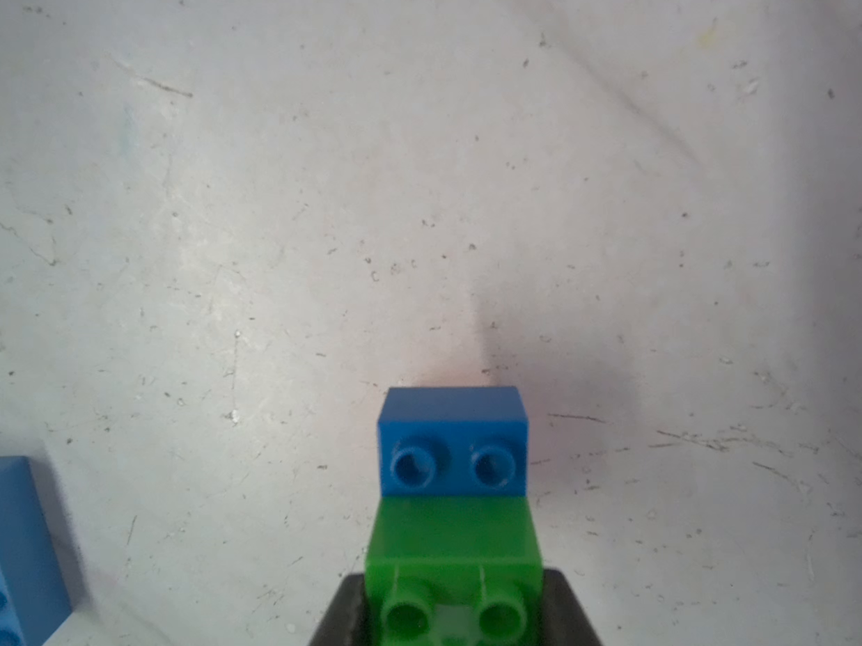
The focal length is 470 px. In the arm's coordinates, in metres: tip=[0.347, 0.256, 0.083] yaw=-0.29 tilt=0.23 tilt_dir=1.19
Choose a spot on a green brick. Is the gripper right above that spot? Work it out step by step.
Green brick: pixel (455, 576)
Going straight down, the gripper lands at: (452, 601)
Error right in the image ≈ 0.000 m
Error up in the image ≈ 0.014 m
Image right, in the arm's axes = (cos(yaw), sin(yaw)) = (cos(-0.29), sin(-0.29)) = (0.958, -0.286)
Image up, in the arm's axes = (-sin(yaw), cos(yaw)) = (0.286, 0.958)
Move = error right × image right + error up × image up = 0.000 × (0.958, -0.286) + 0.014 × (0.286, 0.958) = (0.004, 0.013) m
New position = tip + move = (0.347, 0.256) + (0.004, 0.013) = (0.351, 0.269) m
Distance to move = √(0.004² + 0.013²) = 0.014 m
Lined up (within 0.02 m)? 0.014 < 0.02, so yes
